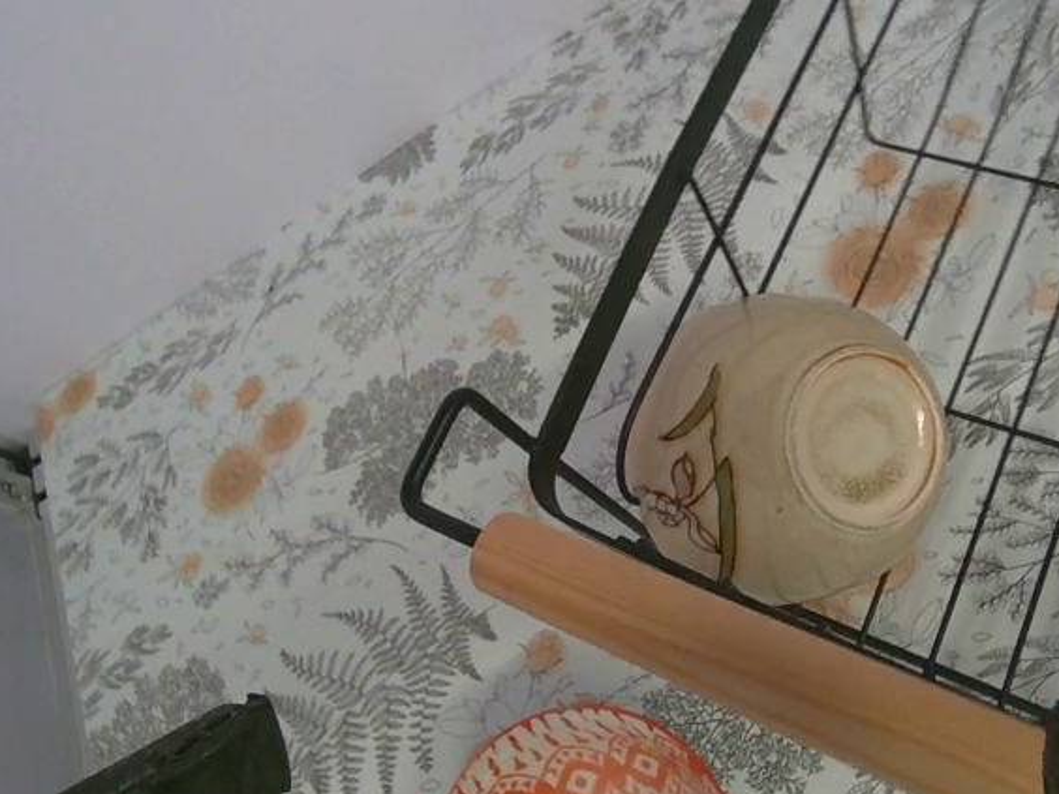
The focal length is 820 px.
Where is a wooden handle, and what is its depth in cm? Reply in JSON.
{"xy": [930, 740], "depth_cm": 14.3}
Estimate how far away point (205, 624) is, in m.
0.427
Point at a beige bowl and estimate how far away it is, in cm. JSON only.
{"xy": [787, 432], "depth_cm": 24.0}
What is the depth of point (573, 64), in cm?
49.7
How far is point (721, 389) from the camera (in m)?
0.256
